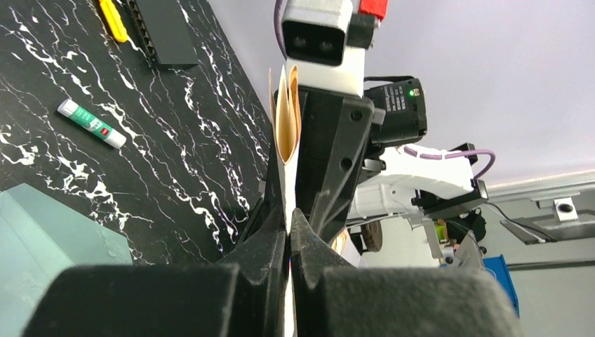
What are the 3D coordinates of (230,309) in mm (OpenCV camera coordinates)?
(-7, 16, 34)

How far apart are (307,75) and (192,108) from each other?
414 millimetres

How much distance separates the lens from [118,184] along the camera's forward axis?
41.2cm

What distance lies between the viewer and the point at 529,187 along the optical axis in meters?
0.765

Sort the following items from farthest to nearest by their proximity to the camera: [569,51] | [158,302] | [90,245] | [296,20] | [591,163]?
1. [591,163]
2. [569,51]
3. [90,245]
4. [296,20]
5. [158,302]

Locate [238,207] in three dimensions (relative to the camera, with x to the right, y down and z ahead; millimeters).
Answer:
(-112, 75, 631)

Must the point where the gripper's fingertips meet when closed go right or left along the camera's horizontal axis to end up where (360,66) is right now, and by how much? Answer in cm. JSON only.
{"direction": "right", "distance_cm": 4.9}

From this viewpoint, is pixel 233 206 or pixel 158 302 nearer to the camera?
pixel 158 302

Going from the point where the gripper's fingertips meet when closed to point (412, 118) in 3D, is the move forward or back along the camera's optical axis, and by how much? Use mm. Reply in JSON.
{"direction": "forward", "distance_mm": 125}

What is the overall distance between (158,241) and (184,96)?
0.880 ft

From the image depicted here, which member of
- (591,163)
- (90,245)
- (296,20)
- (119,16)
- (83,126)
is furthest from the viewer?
(591,163)

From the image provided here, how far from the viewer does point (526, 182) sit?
2.503 ft

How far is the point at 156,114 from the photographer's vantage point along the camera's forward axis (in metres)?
0.496

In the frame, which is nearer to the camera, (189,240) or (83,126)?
(83,126)

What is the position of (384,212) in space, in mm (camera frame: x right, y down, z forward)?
(171, 76, 563)

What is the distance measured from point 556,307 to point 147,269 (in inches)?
132.79

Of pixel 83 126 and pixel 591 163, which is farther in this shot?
pixel 591 163

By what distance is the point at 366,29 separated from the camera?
0.608ft

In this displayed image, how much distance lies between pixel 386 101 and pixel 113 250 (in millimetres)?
354

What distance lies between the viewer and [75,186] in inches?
14.27

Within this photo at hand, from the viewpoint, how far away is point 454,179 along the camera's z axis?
430mm

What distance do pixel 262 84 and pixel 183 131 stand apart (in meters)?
0.329

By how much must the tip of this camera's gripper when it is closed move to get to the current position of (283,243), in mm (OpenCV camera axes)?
(0, 5, -56)

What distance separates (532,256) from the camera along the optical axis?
8.649ft

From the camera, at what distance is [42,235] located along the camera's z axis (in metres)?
0.321

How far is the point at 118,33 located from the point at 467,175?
1.841 feet

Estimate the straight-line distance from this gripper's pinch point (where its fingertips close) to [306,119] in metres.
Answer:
0.083
